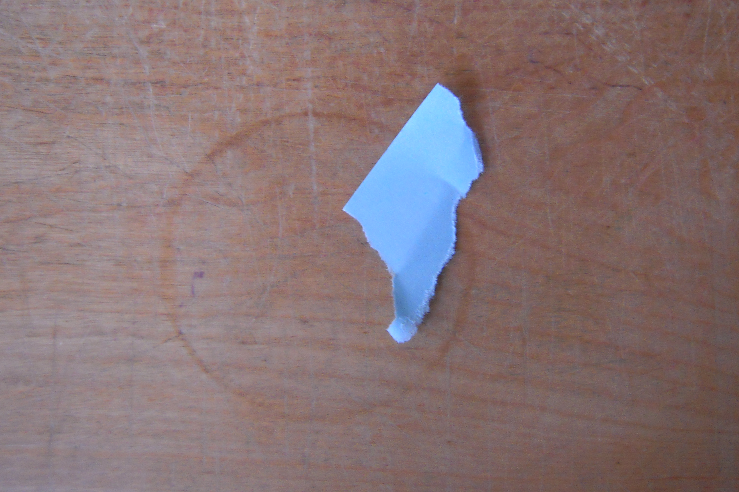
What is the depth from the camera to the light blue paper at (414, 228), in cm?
20.9
